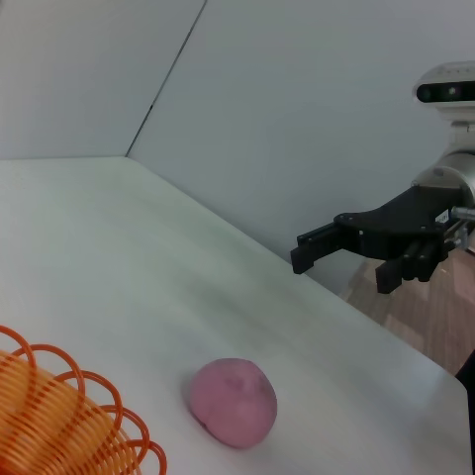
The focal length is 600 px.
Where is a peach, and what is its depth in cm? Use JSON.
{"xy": [232, 401], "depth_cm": 41.2}
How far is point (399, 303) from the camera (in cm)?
240.1
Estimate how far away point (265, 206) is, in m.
0.868
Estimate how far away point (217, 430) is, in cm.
41.8
